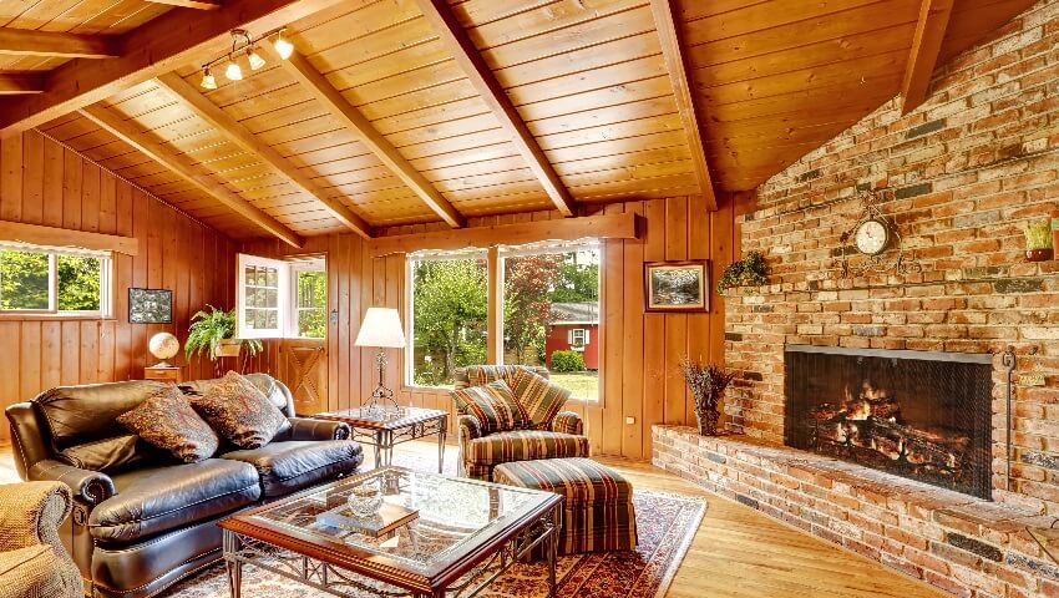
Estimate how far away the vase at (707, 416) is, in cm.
416.4
